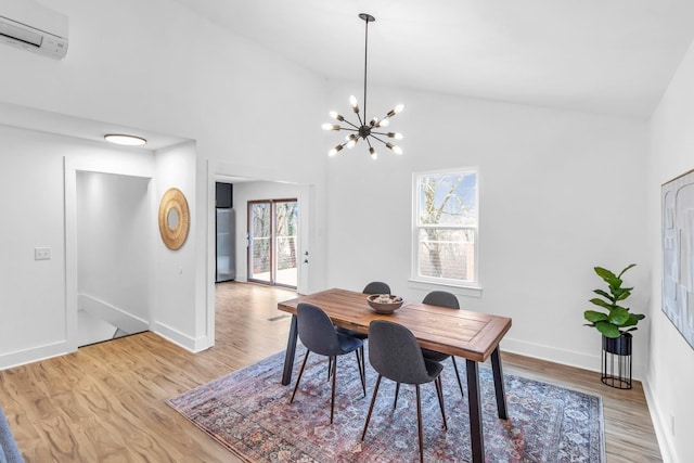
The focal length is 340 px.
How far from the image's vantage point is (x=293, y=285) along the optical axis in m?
7.25

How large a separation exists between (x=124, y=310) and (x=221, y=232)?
315 cm

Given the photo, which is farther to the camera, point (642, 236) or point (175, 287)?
point (175, 287)

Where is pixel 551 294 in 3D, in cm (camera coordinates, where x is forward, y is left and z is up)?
(358, -214, -66)

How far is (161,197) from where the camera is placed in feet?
14.0

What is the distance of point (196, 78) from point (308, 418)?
347cm

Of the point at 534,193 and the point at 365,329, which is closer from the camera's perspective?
the point at 365,329

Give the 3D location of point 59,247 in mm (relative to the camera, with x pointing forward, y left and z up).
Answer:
(3719, 3136, -177)

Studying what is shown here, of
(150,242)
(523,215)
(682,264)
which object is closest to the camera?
(682,264)

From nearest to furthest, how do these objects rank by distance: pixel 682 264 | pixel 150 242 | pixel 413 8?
pixel 682 264 < pixel 413 8 < pixel 150 242

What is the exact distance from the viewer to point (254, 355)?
3760 mm

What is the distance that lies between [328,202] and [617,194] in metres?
3.64

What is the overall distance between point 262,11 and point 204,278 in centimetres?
282

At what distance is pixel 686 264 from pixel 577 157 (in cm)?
198

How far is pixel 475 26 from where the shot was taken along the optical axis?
2.23 meters

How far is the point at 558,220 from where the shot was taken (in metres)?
3.50

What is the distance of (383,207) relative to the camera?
4.82 m

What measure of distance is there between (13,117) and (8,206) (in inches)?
40.2

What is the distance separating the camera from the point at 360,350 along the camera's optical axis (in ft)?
11.1

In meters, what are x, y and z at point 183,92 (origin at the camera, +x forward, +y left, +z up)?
(3.53, 1.69, 1.43)

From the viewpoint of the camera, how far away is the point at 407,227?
460 cm

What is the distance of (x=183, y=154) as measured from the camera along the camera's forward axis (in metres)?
3.88

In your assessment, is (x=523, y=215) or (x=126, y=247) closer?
(x=523, y=215)
